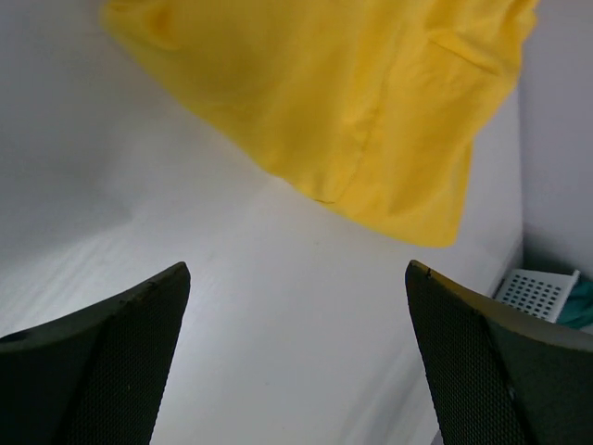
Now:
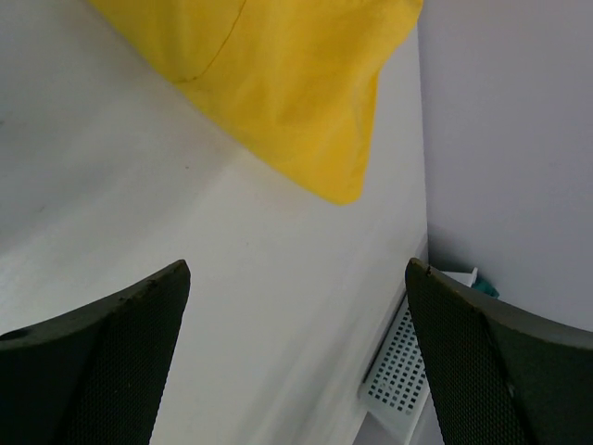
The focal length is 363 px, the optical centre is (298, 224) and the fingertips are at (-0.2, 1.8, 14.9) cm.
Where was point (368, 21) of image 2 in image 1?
[468, 108]
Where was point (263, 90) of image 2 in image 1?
[379, 198]
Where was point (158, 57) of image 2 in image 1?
[307, 194]
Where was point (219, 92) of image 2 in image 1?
[347, 207]
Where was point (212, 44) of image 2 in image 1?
[345, 183]
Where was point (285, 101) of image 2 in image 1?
[396, 194]
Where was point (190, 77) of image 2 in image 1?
[328, 203]
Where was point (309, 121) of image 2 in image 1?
[416, 205]
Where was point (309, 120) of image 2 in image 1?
[416, 205]
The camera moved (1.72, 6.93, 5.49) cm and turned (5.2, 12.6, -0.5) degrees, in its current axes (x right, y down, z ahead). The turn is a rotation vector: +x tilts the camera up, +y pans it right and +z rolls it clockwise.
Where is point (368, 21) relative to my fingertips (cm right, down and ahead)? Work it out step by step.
Match in image 1: (468, 108)
Lens distortion: small
Without the rotation = (468, 108) rotated by (-5.2, -12.6, 0.5) degrees = (376, 151)
Disparity in y = 151 − 21 = 130 px
Pixels from centre = 151 − 224 = -73 px
Depth = (focal length × move down − pixels from centre × move ahead) / disparity = (363 × 6.93 − (-73) × 5.49) / 130 = (2515.59 − (-400.77)) / 130 = 2916.36 / 130 = 22.4 cm
Right of the camera = (x − centre x) × depth / focal length = (368 − 298) × 22.4 / 363 = 4.3 cm
Down from the camera = (y − centre y) × depth / focal length = (21 − 224) × 22.4 / 363 = -12.5 cm
Offset = (right, down, depth) − fingertips = (4.3, -12.5, 22.4) − (-0.2, 1.8, 14.9) = (4.5, -14.3, 7.5) cm
If I closed now, would that point be between the fingertips? no
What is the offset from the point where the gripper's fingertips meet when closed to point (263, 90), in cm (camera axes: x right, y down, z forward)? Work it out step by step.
Match in image 1: (379, 198)
Lens distortion: small
Without the rotation = (379, 198) rotated by (-5.2, -12.6, 0.5) degrees = (298, 232)
Disparity in y = 232 − 90 = 142 px
Pixels from centre = 232 − 224 = 8 px
Depth = (focal length × move down − pixels from centre × move ahead) / disparity = (363 × 6.93 − 8 × 5.49) / 142 = (2515.59 − 43.92) / 142 = 2471.67 / 142 = 17.4 cm
Right of the camera = (x − centre x) × depth / focal length = (263 − 298) × 17.4 / 363 = -1.7 cm
Down from the camera = (y − centre y) × depth / focal length = (90 − 224) × 17.4 / 363 = -6.4 cm
Offset = (right, down, depth) − fingertips = (-1.7, -6.4, 17.4) − (-0.2, 1.8, 14.9) = (-1.5, -8.2, 2.5) cm
If I closed now, would that point be between the fingertips? no
